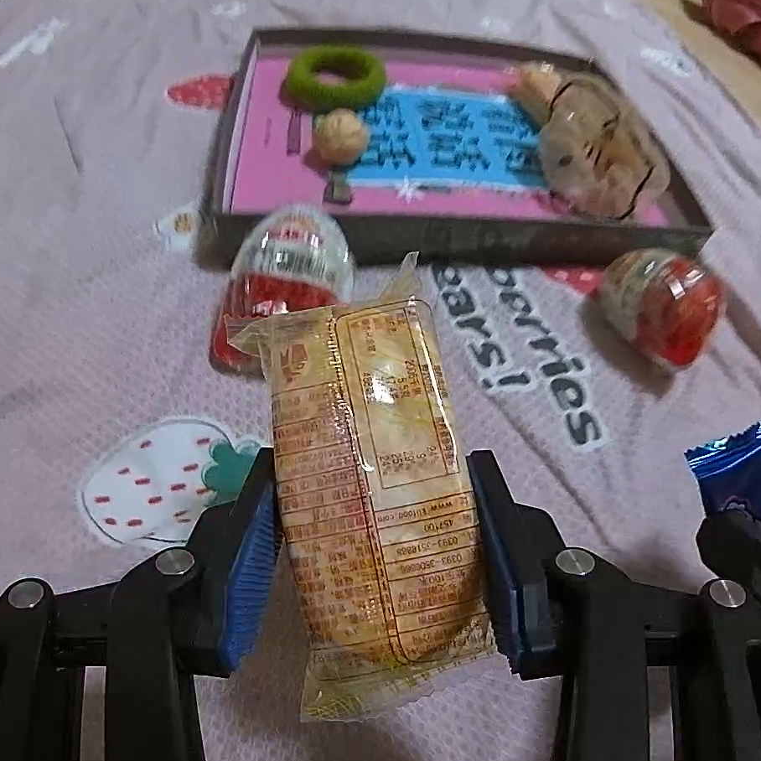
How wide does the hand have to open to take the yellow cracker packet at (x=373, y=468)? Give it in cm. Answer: Something like 3.9 centimetres.
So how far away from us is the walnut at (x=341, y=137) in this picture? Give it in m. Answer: About 0.293 metres.
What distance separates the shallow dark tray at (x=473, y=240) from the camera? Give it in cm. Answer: Somewhere near 27.1 centimetres.
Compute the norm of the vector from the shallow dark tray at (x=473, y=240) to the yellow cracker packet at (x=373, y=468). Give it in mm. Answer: Straight line: 192 millimetres.
